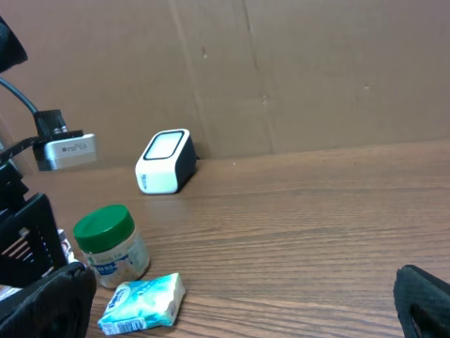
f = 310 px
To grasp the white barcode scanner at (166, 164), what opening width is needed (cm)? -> About 12 centimeters
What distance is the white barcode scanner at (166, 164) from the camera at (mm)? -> About 563 millimeters
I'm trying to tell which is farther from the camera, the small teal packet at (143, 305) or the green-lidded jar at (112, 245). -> The green-lidded jar
